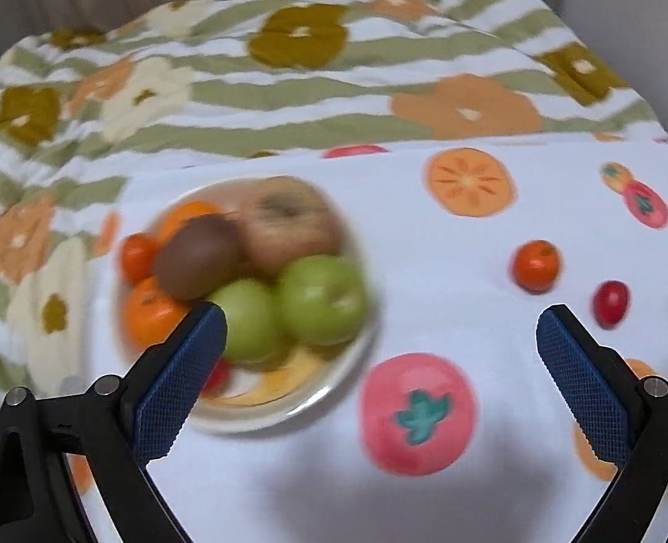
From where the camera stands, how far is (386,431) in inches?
8.97

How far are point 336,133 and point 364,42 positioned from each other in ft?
0.873

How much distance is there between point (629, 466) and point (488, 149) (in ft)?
1.146

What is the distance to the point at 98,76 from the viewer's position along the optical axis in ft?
2.605

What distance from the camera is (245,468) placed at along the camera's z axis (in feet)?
0.729

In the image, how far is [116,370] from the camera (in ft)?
0.844

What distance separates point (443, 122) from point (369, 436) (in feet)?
1.817

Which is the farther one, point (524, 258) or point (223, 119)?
point (223, 119)

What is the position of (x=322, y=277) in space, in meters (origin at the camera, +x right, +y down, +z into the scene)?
(-0.006, 0.004, 0.207)

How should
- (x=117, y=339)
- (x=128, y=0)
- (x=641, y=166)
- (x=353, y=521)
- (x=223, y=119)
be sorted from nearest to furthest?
(x=353, y=521)
(x=117, y=339)
(x=641, y=166)
(x=223, y=119)
(x=128, y=0)

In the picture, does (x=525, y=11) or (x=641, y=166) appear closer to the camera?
(x=641, y=166)

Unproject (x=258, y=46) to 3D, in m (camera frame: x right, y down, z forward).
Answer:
(-0.197, -0.523, 0.779)

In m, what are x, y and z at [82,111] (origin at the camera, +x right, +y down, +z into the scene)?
(-0.633, -0.344, 0.717)

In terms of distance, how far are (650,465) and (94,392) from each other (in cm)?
11.8

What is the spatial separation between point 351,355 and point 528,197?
0.217 m

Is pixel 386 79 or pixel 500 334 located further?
pixel 386 79

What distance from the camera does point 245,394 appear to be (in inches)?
9.50

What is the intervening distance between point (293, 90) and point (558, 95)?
0.551 meters

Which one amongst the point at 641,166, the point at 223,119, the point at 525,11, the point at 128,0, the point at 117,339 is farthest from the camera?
the point at 128,0

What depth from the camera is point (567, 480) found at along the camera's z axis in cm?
18.9

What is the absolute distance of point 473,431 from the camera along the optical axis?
22.0 cm

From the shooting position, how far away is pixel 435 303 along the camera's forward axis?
267mm

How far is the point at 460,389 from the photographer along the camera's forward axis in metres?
0.235
